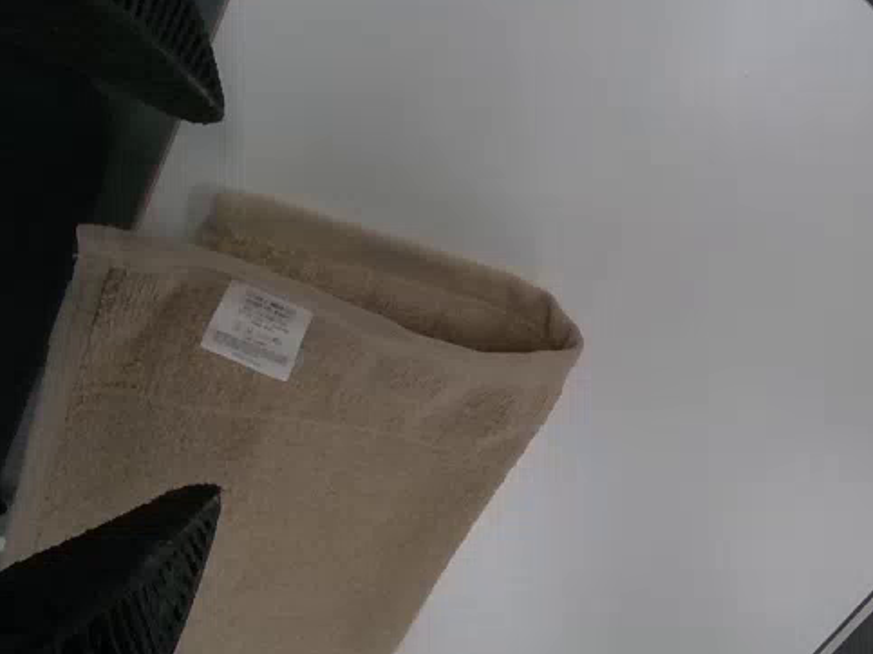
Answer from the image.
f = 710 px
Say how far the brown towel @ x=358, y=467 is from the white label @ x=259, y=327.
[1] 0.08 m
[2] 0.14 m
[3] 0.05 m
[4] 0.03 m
1
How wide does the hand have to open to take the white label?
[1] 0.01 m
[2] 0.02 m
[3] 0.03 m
3
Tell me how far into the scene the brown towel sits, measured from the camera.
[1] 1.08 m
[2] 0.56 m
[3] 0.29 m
3
